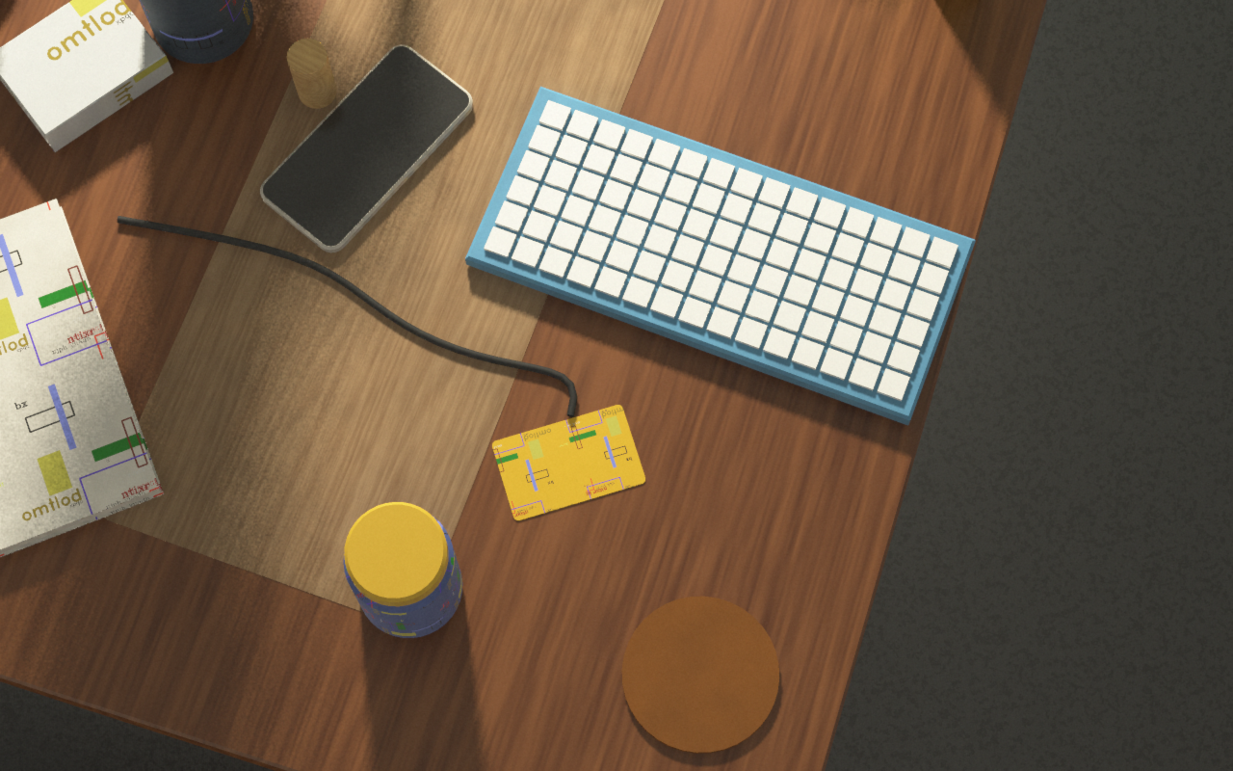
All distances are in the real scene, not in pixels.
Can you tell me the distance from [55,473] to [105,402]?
5.4cm

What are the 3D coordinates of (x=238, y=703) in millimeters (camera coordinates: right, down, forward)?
(-230, 193, 1354)

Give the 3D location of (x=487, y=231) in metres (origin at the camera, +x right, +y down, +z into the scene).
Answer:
(-0.083, -0.099, 1.431)

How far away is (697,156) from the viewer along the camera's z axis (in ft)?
4.736

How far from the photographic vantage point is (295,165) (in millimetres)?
1453

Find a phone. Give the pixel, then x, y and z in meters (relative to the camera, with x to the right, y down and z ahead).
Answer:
[366, 148], at (-0.163, -0.154, 1.456)

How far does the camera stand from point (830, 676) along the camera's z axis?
1.357 meters

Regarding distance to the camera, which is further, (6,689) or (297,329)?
(6,689)

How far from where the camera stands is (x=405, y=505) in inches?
50.76

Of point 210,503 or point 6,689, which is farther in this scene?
point 6,689

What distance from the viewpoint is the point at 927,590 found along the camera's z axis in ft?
7.329

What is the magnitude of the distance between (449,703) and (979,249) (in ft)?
3.786

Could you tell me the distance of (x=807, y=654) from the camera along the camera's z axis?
1361 mm

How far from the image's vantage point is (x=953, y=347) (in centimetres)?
231.2

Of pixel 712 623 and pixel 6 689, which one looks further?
pixel 6 689

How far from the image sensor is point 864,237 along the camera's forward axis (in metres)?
1.427

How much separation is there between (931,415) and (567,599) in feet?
3.243

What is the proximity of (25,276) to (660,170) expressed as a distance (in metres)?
0.412
